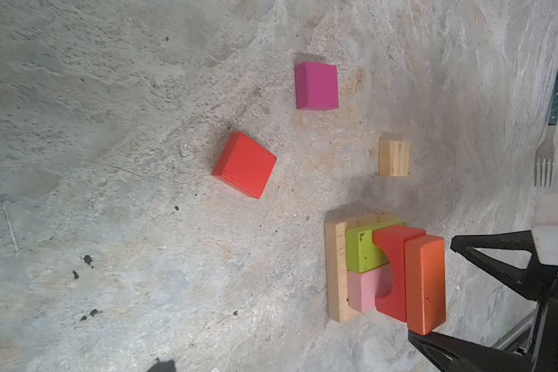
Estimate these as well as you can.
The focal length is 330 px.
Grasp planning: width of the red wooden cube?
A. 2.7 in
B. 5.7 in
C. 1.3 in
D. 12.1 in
C.
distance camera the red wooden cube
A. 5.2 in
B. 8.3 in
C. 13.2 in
B.
